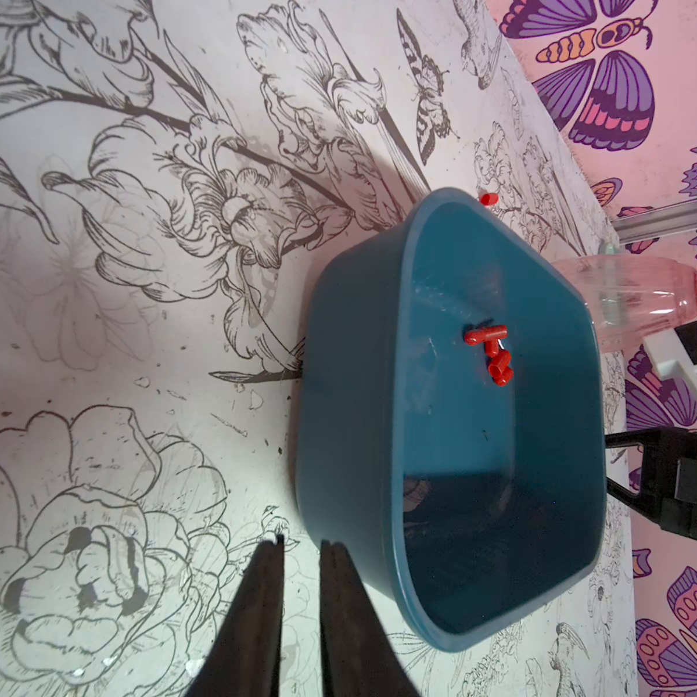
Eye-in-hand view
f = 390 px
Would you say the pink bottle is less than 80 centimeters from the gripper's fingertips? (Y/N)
Y
